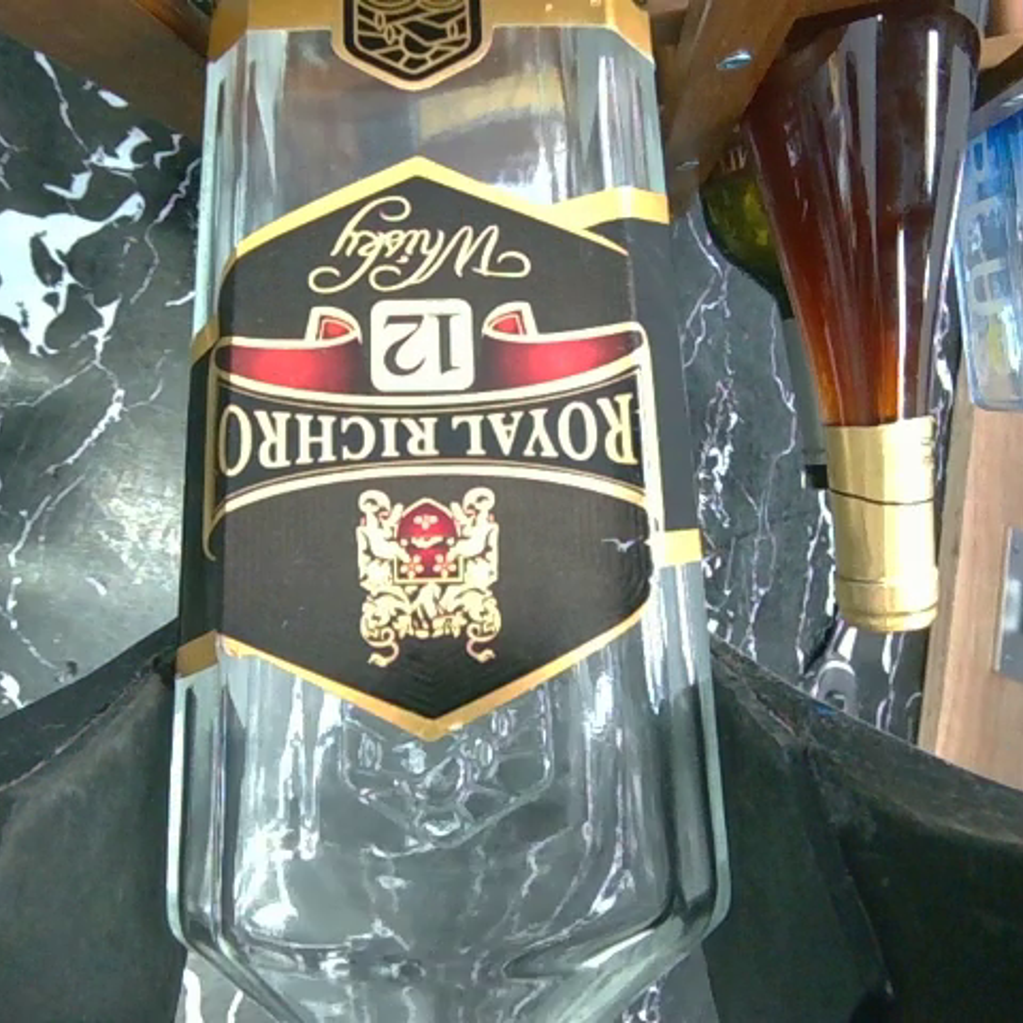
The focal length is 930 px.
camera range to the bottle at [448, 864]: 0.096m
distance from the bottle at [448, 864] to the label at [442, 501]: 0.039m
the label at [442, 501] measured width: 0.060m
